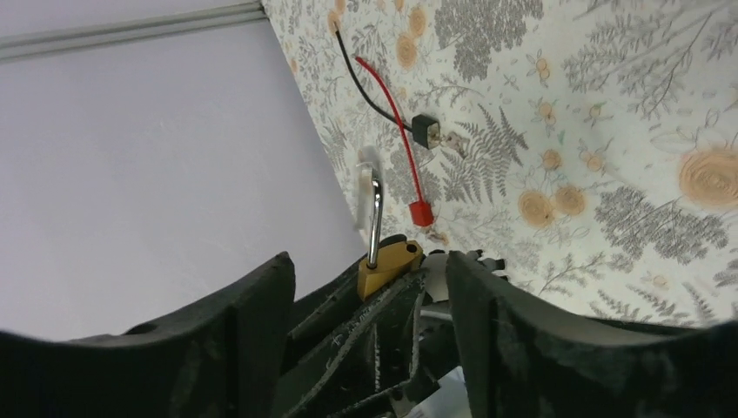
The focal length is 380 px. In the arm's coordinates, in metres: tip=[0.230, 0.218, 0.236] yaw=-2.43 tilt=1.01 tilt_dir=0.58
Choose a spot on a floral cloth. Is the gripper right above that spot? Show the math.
Floral cloth: at (577, 91)
Going straight down, the gripper lands at: (678, 106)
Gap right in the picture ≈ -0.067 m
Gap up in the picture ≈ -0.016 m (measured in the arm's xy plane; from this camera angle, the point appears above the landing spot)
Picture right, in the arm's axes = (cos(yaw), sin(yaw)) = (cos(-2.43), sin(-2.43)) = (-0.757, -0.653)
Picture up, in the arm's axes = (-sin(yaw), cos(yaw)) = (0.653, -0.757)
Move = gap right * picture right + gap up * picture up = -0.067 * (-0.757, -0.653) + (-0.016) * (0.653, -0.757) = (0.040, 0.056) m
Target = tip + move = (0.230, 0.218) + (0.040, 0.056) = (0.270, 0.274) m
Length of the move = sqrt(0.040^2 + 0.056^2) = 0.069 m
Lined up (within 0.02 m)? 0.069 >= 0.02, so no
